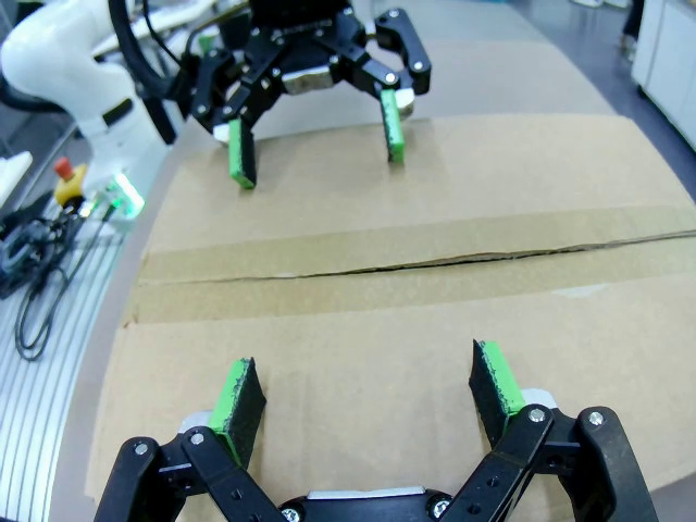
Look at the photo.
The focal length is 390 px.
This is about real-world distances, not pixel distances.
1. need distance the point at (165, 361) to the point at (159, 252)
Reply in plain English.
They're about 7.4cm apart.
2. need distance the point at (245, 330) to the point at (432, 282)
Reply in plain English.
They're about 8.6cm apart.
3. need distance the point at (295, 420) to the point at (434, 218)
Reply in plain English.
They're about 11.8cm apart.
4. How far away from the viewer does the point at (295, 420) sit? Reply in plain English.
Approximately 14.0cm.
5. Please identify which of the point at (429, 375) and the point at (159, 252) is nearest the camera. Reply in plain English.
the point at (429, 375)
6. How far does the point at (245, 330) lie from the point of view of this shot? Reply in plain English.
Its depth is about 16.9cm.
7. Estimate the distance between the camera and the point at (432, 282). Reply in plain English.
Estimated at 17.3cm.
